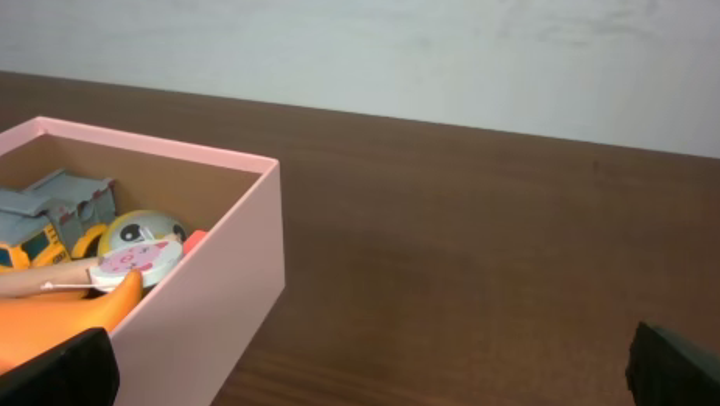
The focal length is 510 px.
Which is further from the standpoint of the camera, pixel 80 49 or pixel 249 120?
pixel 80 49

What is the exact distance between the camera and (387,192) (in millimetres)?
480

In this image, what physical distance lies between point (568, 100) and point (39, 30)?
720 millimetres

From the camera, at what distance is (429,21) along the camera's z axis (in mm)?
570

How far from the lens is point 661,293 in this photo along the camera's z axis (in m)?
0.37

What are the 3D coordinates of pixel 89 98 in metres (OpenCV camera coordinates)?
(-0.361, -0.139, 0.661)

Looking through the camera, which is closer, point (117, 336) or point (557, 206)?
point (117, 336)

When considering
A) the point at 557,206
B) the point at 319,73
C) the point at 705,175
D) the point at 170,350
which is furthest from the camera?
the point at 319,73

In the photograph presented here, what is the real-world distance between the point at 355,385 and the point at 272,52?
46.3 cm

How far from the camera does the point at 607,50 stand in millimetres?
546

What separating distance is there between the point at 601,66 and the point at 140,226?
1.647 ft

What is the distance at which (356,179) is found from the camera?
0.50 m

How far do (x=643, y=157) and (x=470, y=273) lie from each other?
0.32m

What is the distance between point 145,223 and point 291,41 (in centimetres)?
37.1

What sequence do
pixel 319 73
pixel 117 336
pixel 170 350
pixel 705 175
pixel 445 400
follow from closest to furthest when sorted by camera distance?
pixel 117 336 < pixel 170 350 < pixel 445 400 < pixel 705 175 < pixel 319 73

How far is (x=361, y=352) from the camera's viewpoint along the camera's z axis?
31.4 cm

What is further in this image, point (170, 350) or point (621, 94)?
point (621, 94)

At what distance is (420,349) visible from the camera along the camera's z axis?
31.8 centimetres

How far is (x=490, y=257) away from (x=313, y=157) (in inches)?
8.83

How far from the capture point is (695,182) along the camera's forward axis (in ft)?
1.72

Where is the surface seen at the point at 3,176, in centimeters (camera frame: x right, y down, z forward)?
(-23.5, -1.8, 32.9)

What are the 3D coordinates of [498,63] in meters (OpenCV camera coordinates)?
(0.162, -0.164, 0.579)

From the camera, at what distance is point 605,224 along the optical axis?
17.64 inches
